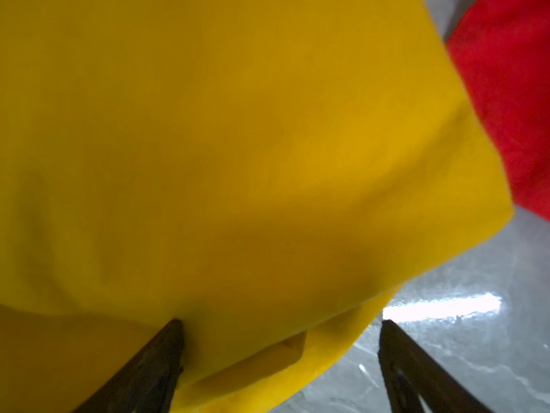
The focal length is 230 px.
(1) the depth at the surface at [388, 75], in centimetres? Number only.
Solution: 9.2
(2) Of the surface at [512, 260] and the surface at [408, 353], which is a longer way from the camera?
Solution: surface at [512, 260]
(3) Range to the surface at [432, 332], in centimetres? Number only.
Solution: 11.7
